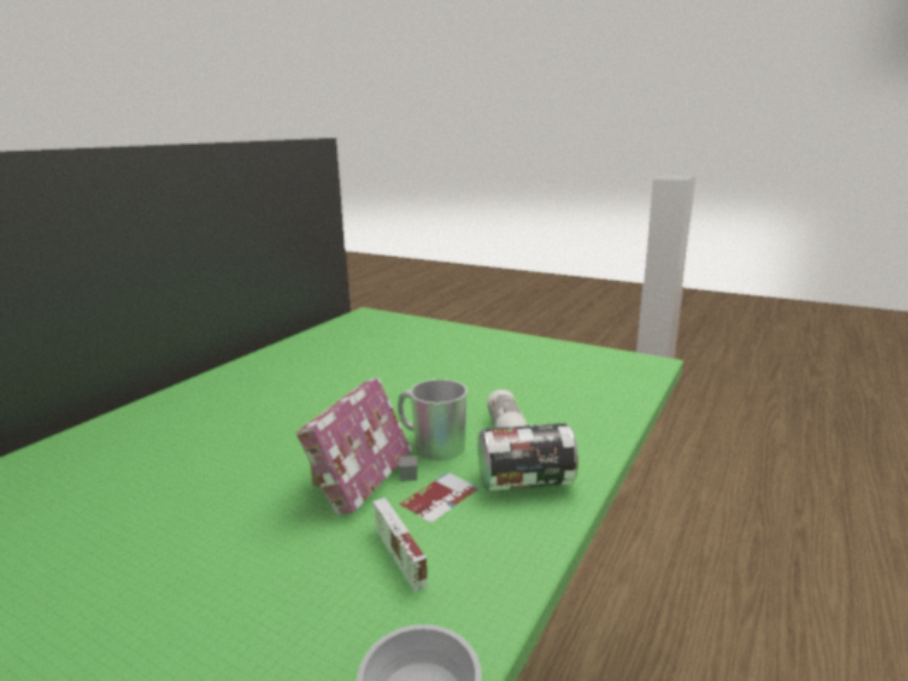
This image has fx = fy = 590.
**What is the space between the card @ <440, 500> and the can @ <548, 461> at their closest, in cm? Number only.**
0.6

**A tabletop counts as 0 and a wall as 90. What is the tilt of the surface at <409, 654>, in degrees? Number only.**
63

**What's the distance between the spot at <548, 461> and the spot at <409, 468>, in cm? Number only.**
17.2

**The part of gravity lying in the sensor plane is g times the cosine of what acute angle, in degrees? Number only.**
20

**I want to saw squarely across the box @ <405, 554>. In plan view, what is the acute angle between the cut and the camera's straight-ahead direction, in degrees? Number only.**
62

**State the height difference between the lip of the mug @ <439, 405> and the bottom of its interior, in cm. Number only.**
8.3

